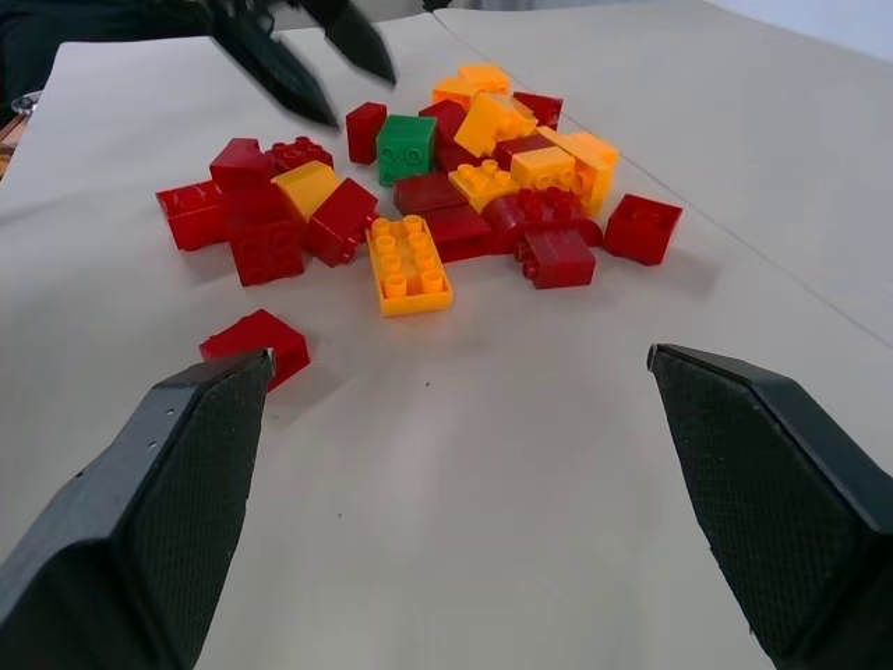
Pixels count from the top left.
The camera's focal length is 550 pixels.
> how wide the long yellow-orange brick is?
3.1 centimetres
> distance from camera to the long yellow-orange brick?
25.5 centimetres
